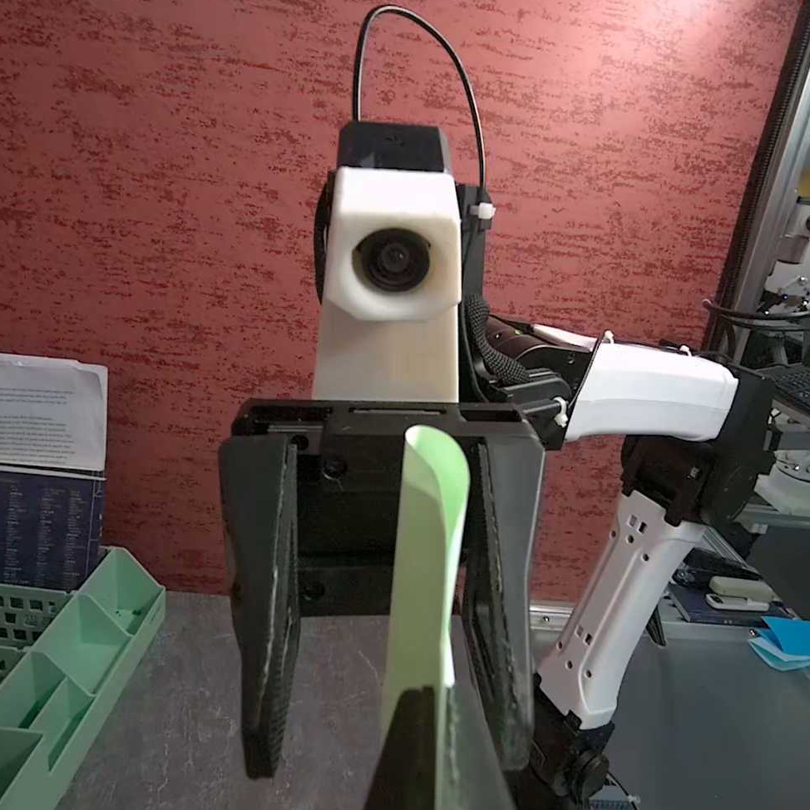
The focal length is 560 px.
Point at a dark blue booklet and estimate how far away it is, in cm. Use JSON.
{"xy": [35, 506], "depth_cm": 63.5}
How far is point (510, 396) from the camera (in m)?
0.276
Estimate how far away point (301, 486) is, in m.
0.184
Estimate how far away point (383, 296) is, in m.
0.149
